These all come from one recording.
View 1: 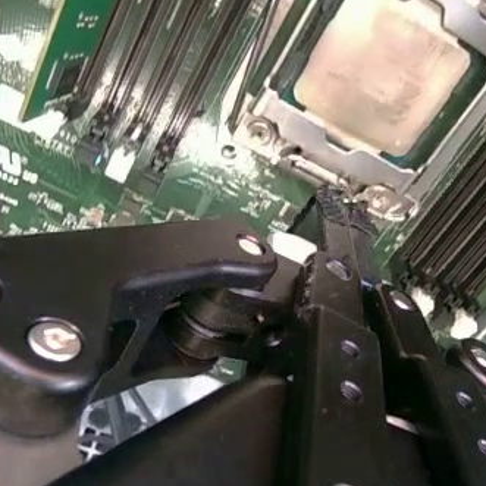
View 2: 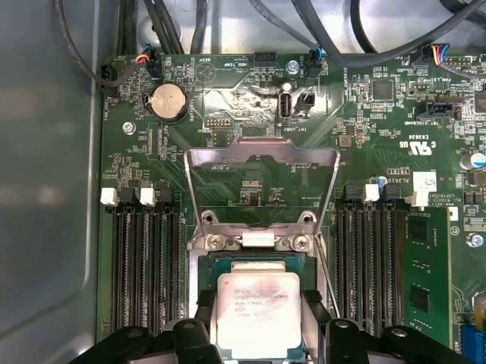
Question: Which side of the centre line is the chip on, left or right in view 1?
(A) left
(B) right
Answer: B

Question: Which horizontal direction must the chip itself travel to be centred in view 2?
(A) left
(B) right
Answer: A

